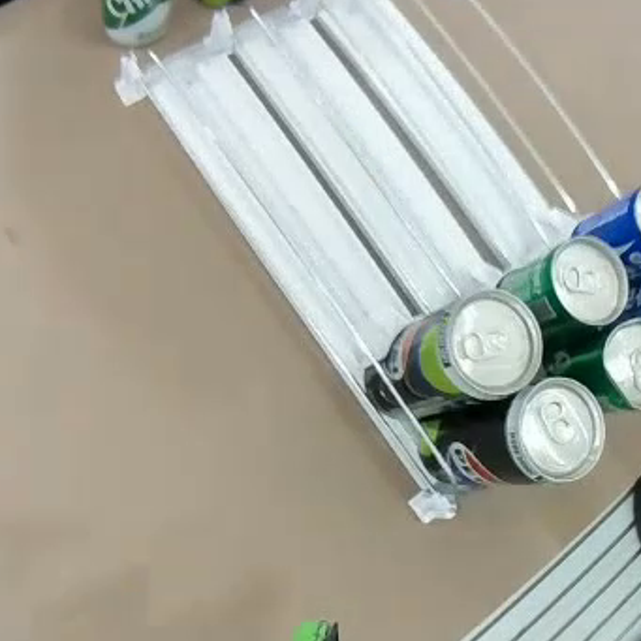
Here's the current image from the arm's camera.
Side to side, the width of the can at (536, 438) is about 4.2 centimeters.
